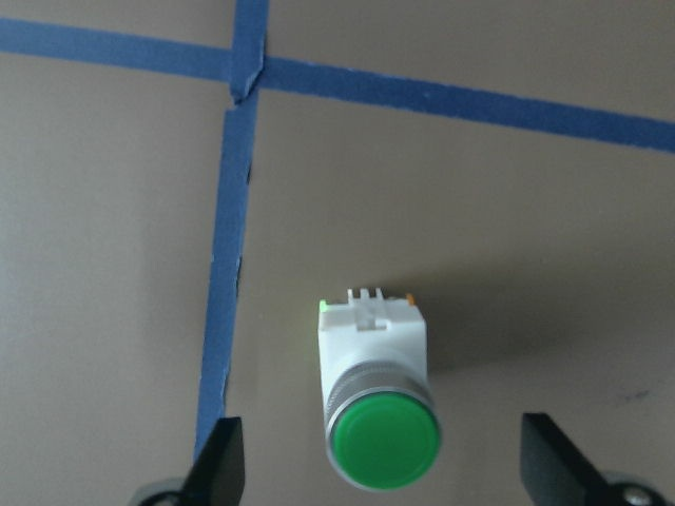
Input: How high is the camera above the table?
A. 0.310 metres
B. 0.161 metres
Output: B.
